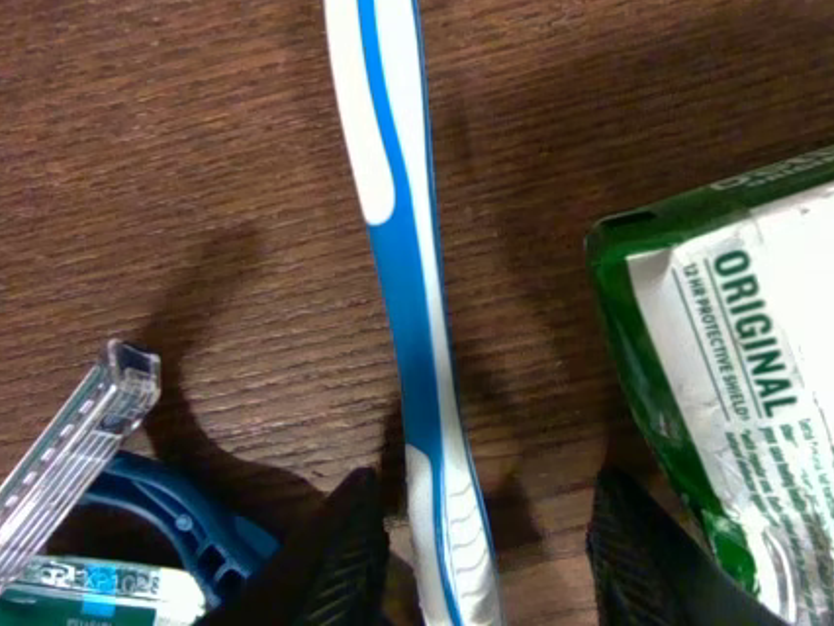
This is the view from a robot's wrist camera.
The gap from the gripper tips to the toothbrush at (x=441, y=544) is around 0.009 metres.
